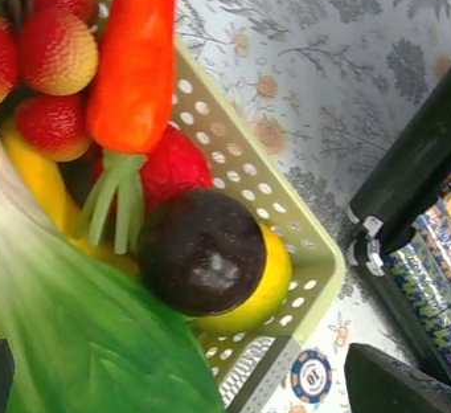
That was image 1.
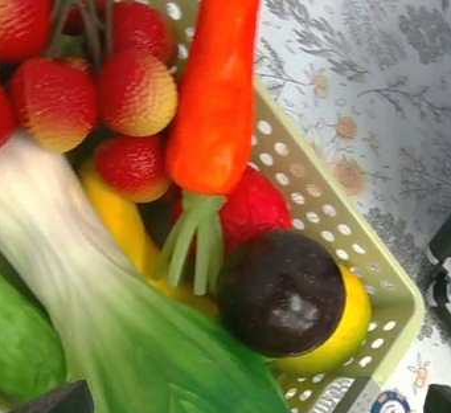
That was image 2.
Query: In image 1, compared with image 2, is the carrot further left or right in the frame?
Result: left
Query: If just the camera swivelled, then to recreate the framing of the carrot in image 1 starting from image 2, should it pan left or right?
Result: right
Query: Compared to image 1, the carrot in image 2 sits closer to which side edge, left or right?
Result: right
